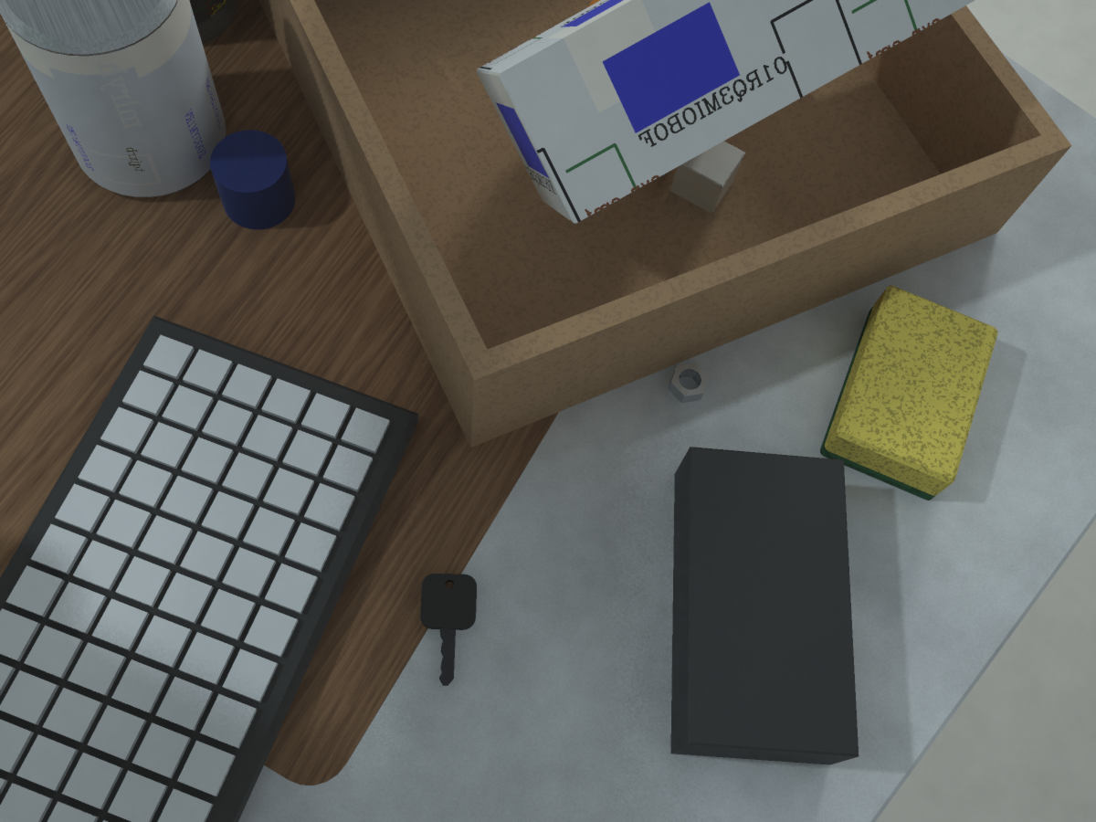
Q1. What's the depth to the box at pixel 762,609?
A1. 44.7 cm.

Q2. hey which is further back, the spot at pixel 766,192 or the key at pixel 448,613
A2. The spot at pixel 766,192.

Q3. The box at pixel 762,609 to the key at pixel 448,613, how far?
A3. 13.2 cm.

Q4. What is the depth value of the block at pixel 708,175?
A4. 53.9 cm.

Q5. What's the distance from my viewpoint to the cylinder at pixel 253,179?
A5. 51.1 cm.

